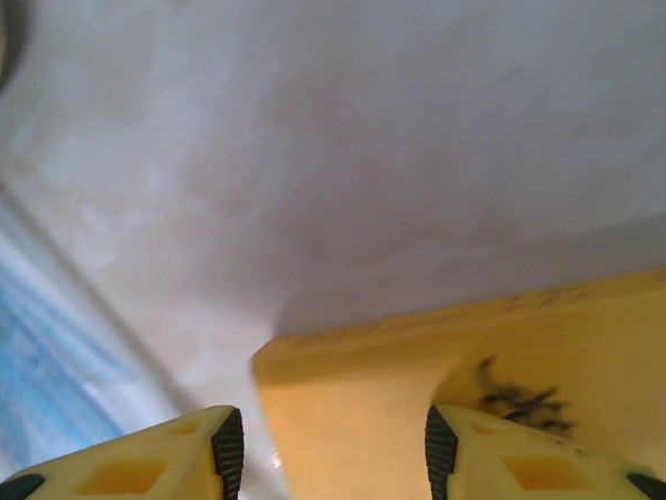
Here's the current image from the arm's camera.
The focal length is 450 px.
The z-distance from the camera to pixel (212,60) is 10.3 centimetres.
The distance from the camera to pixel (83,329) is 13.3 centimetres.
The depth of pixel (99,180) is 12.0 centimetres.
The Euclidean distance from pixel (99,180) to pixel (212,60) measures 4.6 centimetres.
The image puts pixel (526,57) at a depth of 8.5 centimetres.
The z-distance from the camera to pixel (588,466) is 6.5 centimetres.
